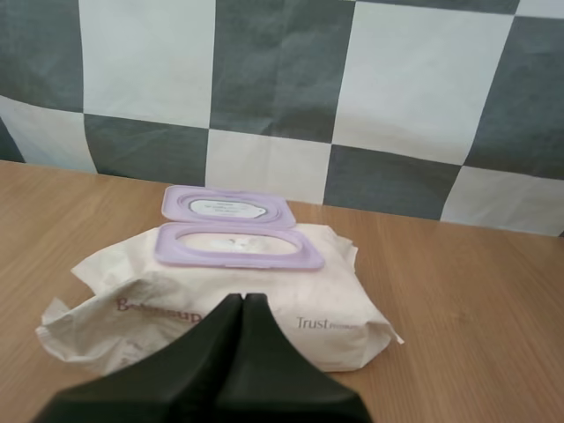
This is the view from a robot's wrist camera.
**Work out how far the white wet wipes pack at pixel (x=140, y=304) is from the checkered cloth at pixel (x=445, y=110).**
Approx. 36.3 centimeters.

